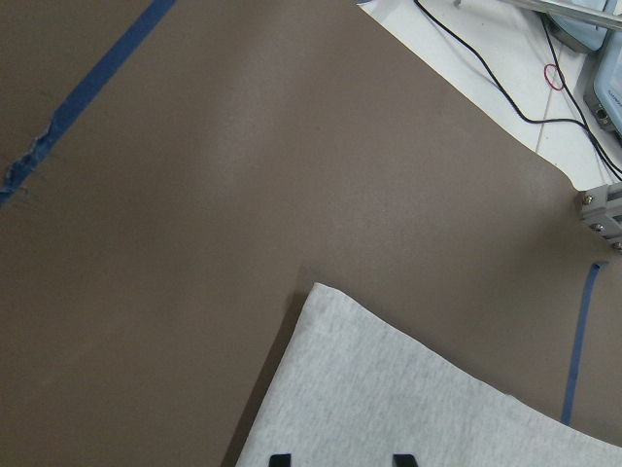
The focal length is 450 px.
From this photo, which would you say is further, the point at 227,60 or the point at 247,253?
the point at 227,60

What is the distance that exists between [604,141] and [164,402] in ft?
2.262

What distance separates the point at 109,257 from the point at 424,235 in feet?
0.677

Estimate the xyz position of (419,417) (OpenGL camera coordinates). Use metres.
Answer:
(0.068, -0.114, -0.284)

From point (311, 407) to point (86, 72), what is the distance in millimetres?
221

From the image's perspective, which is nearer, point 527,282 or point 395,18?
point 527,282

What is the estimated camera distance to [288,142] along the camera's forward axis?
0.290 meters

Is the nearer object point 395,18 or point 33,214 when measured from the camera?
point 33,214

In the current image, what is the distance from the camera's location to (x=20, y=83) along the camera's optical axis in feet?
0.747

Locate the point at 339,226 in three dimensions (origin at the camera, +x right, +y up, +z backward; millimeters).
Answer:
(18, 7, -294)

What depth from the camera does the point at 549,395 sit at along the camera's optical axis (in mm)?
341

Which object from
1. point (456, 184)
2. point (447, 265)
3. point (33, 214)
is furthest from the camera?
point (456, 184)

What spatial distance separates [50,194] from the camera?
22.2cm

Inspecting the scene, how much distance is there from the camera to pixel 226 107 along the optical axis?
276 millimetres

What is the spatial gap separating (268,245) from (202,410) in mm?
96

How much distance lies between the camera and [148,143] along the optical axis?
9.82 inches

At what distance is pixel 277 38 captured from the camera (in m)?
0.305

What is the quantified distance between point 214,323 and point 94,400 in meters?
0.066

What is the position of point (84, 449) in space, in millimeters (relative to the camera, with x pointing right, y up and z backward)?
(-103, -97, -203)

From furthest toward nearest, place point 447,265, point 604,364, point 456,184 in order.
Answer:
point 604,364, point 456,184, point 447,265

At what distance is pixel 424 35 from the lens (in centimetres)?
53.3

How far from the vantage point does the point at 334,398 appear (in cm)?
26.2

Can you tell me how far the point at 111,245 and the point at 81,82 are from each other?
9.0cm
